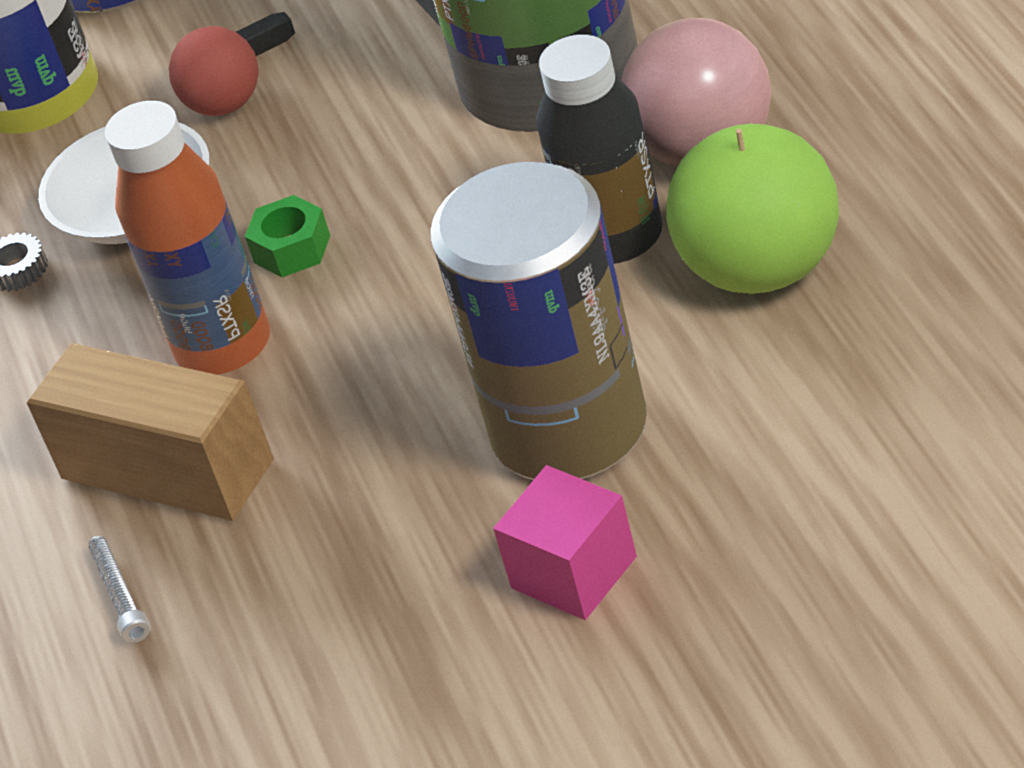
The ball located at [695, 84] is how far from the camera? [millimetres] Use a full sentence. The estimated depth of the ball located at [695, 84] from the camera is 1177 millimetres.
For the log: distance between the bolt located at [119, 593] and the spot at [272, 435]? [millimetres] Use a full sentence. The spot at [272, 435] lies at a distance from the bolt located at [119, 593] of about 103 millimetres.
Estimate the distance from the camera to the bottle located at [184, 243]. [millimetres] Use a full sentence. Measured from the camera, the bottle located at [184, 243] is 1139 millimetres away.
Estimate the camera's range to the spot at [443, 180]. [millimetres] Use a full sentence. The z-distance from the camera to the spot at [443, 180] is 1254 millimetres.
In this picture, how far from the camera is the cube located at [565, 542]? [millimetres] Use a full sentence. The cube located at [565, 542] appears at a camera distance of 1037 millimetres.
